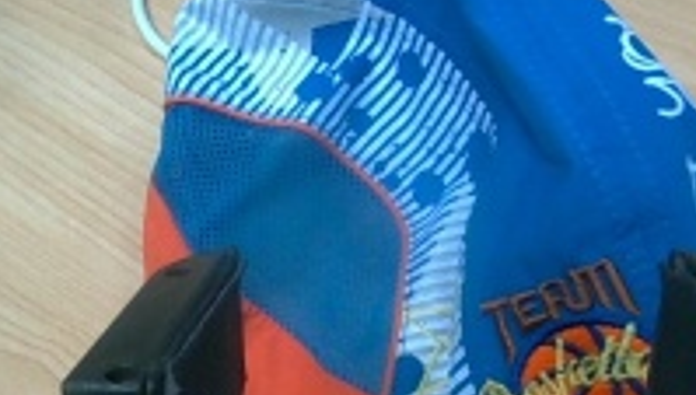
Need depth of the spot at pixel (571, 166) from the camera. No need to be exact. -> 150 mm.
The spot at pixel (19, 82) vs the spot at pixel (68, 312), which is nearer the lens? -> The spot at pixel (68, 312).
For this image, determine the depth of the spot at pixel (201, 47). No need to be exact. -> 237 mm.
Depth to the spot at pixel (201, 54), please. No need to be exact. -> 236 mm.
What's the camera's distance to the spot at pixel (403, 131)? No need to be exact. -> 224 mm.
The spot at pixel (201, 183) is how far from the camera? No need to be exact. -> 221 mm.
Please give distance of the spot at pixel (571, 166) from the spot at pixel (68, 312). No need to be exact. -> 175 mm.
